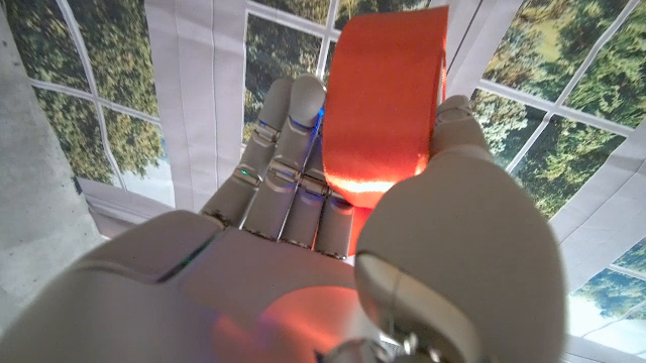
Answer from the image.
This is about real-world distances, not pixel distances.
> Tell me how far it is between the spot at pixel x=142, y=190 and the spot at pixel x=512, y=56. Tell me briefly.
The distance is about 71.9 centimetres.
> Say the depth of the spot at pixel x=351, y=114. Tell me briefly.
That's 9.6 centimetres.
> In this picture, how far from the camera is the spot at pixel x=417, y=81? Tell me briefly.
The depth is 8.5 centimetres.
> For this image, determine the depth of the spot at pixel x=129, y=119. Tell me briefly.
Estimated at 42.1 centimetres.
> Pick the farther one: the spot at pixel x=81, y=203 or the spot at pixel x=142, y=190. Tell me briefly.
It's the spot at pixel x=81, y=203.
